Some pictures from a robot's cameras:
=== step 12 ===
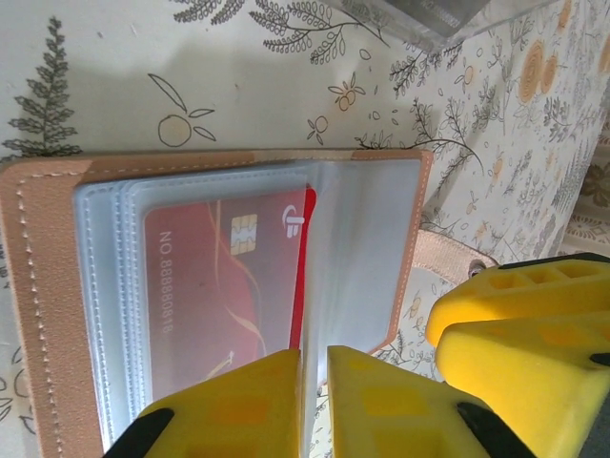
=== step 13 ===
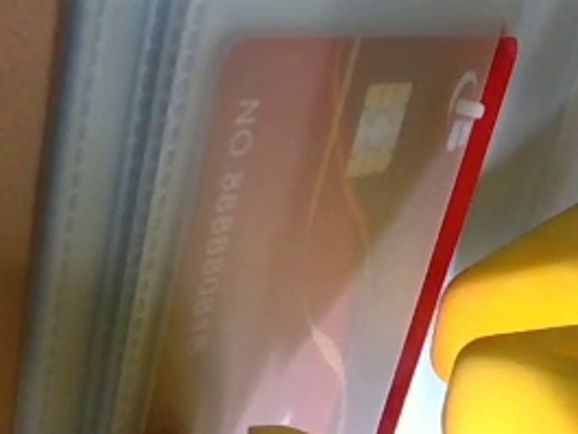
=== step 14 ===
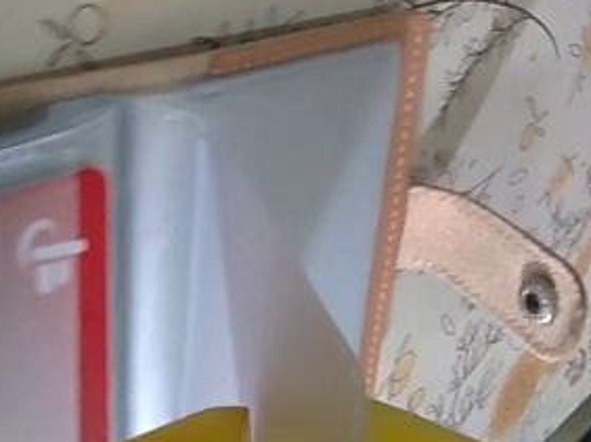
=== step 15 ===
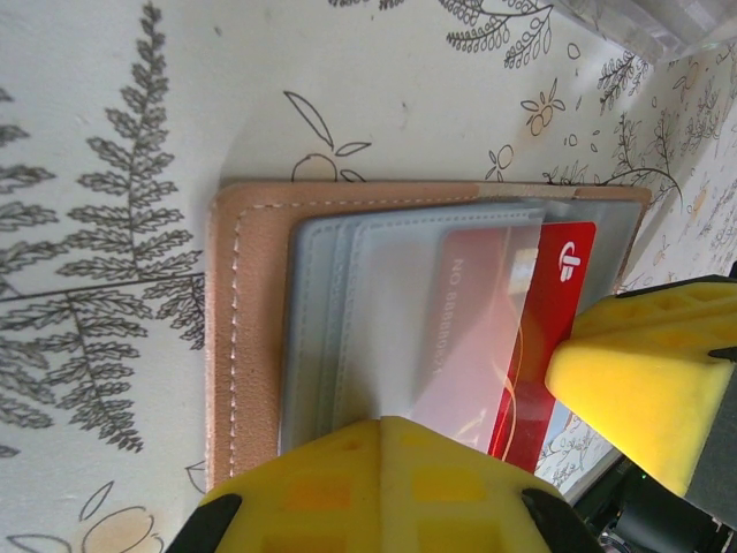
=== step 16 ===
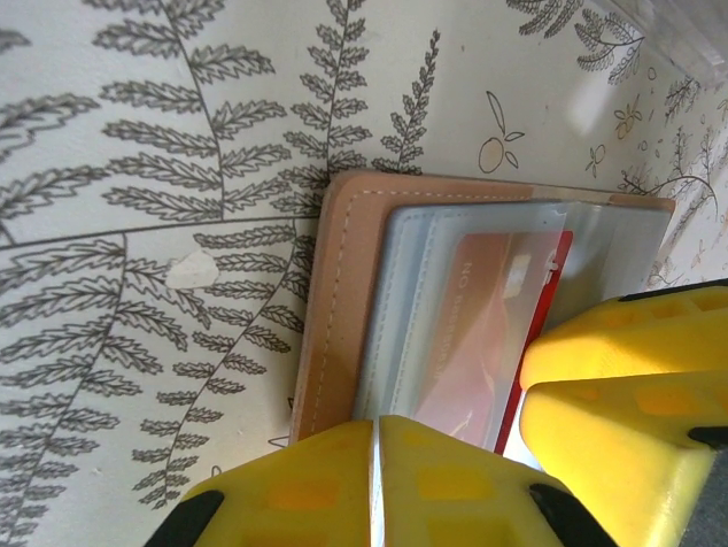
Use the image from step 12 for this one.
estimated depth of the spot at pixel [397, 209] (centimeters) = 16.2
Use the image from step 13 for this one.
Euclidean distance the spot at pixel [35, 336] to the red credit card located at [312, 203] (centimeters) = 3.2
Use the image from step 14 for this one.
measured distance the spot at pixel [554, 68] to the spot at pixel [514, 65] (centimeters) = 2.7
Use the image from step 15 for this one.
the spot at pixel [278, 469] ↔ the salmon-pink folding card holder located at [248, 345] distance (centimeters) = 2.0
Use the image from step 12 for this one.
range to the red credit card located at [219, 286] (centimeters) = 10.1
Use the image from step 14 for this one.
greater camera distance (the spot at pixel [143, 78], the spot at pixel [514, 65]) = spot at pixel [514, 65]
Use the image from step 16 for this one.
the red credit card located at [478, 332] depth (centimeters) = 10.8
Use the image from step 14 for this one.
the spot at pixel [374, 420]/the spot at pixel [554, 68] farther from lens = spot at pixel [554, 68]
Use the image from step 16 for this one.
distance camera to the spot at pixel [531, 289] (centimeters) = 11.7
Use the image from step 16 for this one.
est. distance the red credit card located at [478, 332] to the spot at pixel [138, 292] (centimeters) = 7.6
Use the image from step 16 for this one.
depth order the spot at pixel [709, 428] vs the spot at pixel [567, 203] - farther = spot at pixel [567, 203]
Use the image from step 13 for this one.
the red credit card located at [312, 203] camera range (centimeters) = 9.2
